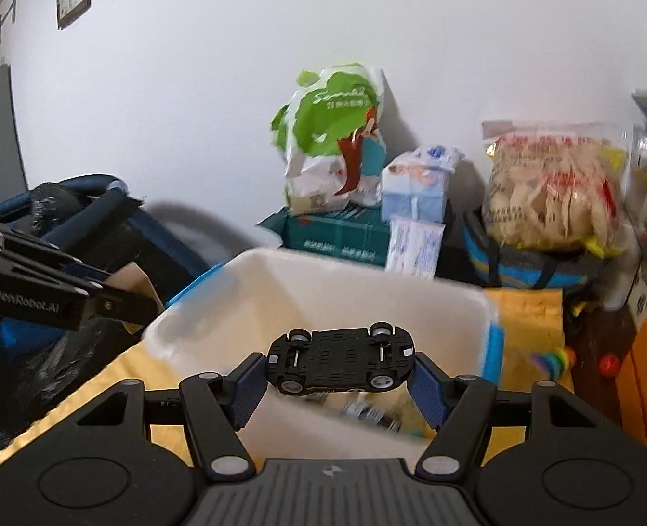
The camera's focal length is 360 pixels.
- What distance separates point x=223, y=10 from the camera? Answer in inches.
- approx. 27.3 inches
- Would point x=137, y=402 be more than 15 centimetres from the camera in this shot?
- no
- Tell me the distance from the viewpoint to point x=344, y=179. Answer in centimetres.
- approx. 60.3 centimetres
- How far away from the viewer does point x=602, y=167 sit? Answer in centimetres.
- approx. 39.9 centimetres
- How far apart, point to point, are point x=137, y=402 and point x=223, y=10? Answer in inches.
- approx. 36.3 inches
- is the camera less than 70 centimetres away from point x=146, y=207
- no
